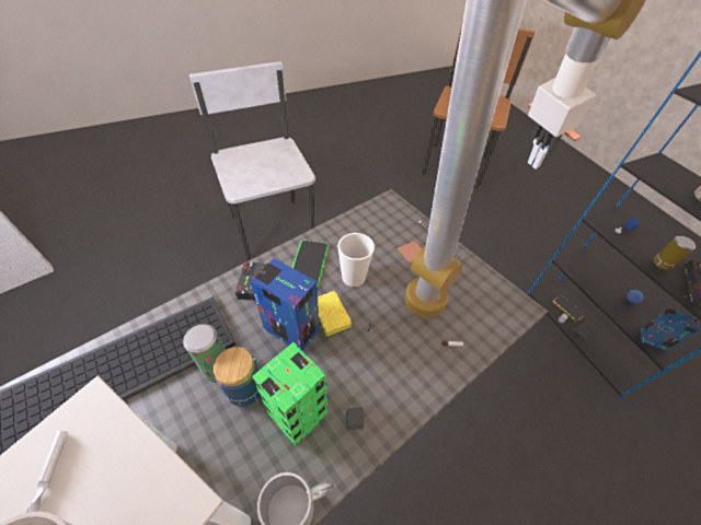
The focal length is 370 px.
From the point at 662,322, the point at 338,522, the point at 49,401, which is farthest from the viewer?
the point at 662,322

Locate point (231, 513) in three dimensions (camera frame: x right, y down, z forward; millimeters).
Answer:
(-147, 310, 452)

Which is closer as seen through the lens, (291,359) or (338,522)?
(291,359)

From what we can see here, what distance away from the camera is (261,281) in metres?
0.63

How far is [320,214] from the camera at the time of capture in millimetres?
2297

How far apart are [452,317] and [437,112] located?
1817mm

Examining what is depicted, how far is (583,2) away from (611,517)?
5.504 feet

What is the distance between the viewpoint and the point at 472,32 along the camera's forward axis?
1.157 ft

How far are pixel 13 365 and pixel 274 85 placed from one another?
5.676 feet

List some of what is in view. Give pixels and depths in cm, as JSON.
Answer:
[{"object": "can", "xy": [204, 348], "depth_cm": 59.3}, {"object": "mug", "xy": [289, 500], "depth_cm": 57.3}, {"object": "jar", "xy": [237, 375], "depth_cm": 59.1}, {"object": "phone", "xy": [311, 259], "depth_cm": 88.2}]

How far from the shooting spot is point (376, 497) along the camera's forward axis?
134.8 centimetres

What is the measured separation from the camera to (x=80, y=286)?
1.89 meters

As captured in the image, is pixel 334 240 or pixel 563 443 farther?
pixel 563 443

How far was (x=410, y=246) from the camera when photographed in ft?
3.04

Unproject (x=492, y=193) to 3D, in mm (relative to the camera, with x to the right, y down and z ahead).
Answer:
(967, -474, 2497)

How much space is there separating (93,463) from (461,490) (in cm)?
136.6

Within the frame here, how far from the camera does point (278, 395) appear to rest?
504 millimetres

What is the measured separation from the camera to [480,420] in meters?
1.53
